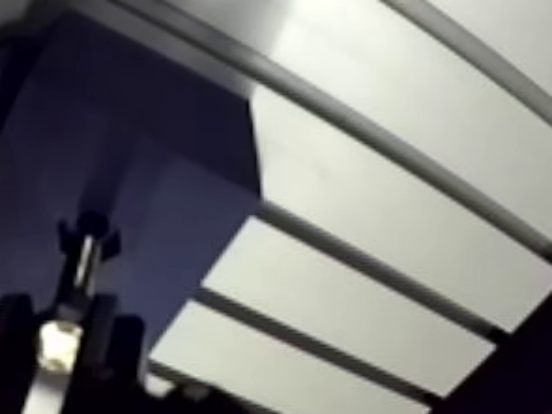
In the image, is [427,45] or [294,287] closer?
[427,45]

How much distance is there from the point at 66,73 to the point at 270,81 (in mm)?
92

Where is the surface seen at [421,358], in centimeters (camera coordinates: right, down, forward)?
(7.2, 7.2, 33.8)

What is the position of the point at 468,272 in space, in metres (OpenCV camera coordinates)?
(0.087, 0.028, 0.313)

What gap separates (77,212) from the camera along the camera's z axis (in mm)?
202

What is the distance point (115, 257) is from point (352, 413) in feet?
0.629

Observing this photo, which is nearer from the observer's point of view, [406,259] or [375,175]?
[375,175]

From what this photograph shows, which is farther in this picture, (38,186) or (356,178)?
(356,178)

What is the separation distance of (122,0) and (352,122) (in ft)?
0.327

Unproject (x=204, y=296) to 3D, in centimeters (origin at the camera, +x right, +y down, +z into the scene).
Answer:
(-3.1, 4.0, 31.5)

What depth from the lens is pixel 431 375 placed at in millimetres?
345

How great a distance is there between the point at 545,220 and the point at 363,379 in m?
0.117

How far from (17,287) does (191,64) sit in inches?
3.96

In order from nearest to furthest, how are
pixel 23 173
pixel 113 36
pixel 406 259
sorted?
pixel 23 173, pixel 113 36, pixel 406 259

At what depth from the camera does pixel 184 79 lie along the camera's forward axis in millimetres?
244

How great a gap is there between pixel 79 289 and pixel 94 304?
0.020m

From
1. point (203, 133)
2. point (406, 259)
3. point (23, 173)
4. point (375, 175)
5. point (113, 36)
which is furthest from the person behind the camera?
point (406, 259)

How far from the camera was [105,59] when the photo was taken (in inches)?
8.61

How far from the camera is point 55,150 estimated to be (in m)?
0.192

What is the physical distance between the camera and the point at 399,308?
12.66 inches

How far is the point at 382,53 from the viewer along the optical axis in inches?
10.14

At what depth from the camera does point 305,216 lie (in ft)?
0.957

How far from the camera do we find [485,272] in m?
0.314
